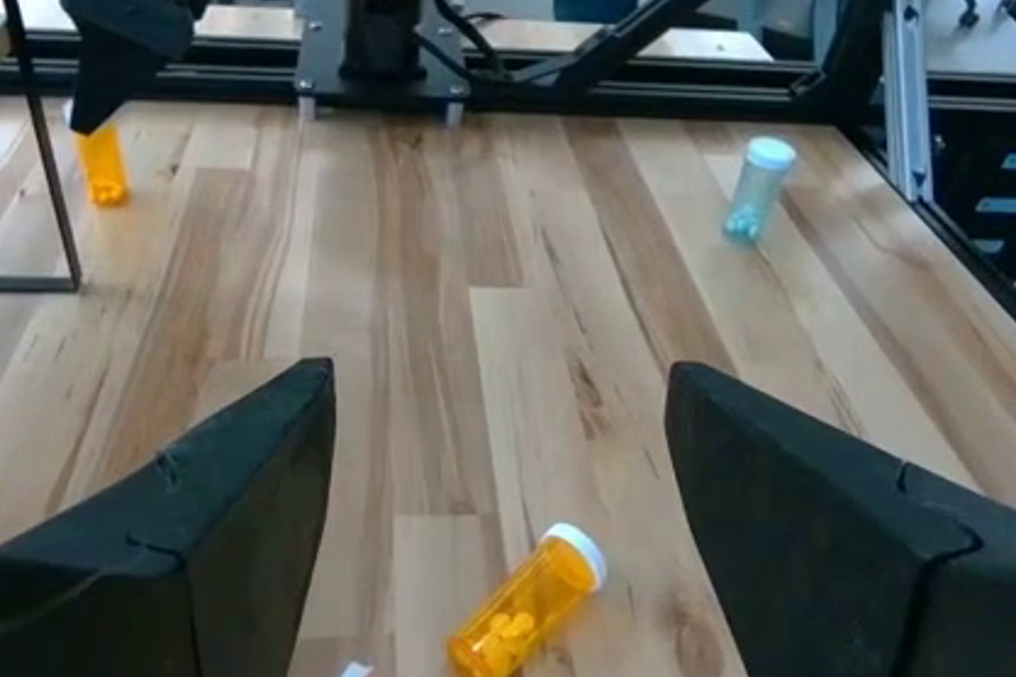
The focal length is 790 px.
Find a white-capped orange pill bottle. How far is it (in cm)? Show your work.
Position in the image: (561, 573)
Edge pixels: (504, 585), (550, 631)
Span in the image = √((550 - 504)² + (631 - 585)²) = 65 px
Actual span ≈ 2.3 cm
Depth = focal length × actual span / span in the image = 790 × 2.3 / 65 = 28.0 cm
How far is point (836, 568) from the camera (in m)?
0.070
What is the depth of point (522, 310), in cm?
42.7
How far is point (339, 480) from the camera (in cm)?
33.4
